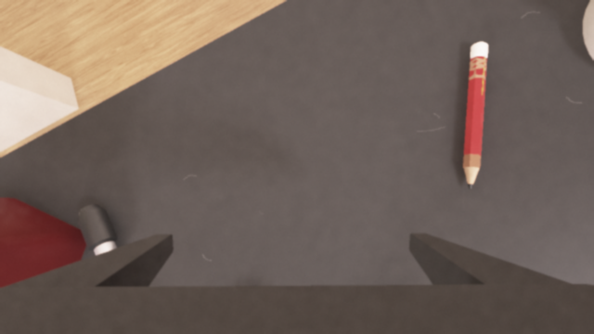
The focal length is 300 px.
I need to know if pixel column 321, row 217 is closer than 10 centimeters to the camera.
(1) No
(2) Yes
1
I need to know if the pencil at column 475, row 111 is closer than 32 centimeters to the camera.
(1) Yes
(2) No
1
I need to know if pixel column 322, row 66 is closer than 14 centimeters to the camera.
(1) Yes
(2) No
2
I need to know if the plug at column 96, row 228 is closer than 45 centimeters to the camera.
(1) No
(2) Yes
2
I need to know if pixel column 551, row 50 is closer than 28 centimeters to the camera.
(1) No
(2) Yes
2
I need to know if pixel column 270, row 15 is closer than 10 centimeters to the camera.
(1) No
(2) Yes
1
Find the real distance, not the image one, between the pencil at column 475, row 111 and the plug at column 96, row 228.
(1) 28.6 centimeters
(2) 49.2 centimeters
1
